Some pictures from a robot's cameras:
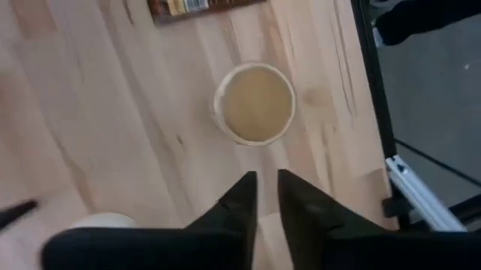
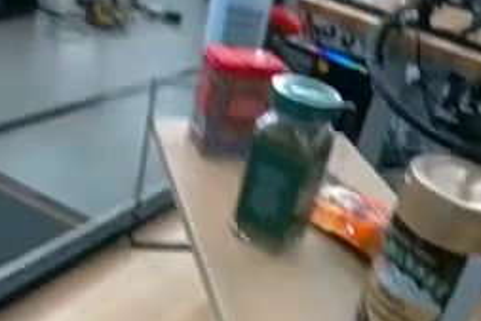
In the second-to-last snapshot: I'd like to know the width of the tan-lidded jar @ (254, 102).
0.057m
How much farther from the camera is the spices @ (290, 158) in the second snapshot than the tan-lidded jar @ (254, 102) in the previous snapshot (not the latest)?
0.213m
